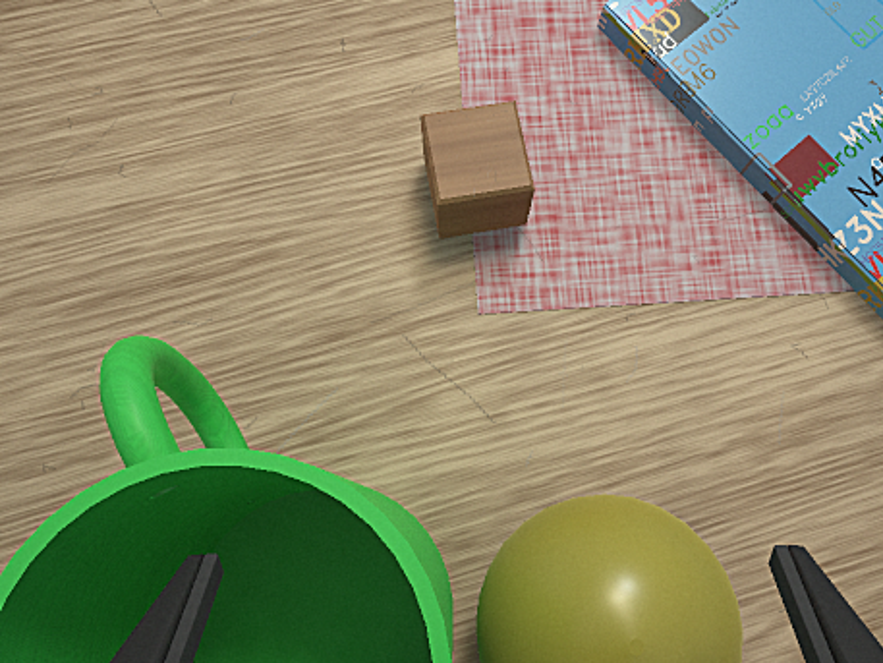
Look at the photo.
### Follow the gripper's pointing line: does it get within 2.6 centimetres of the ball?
no

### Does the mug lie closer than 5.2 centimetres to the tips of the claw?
no

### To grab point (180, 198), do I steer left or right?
left

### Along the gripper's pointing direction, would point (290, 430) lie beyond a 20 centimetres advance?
no

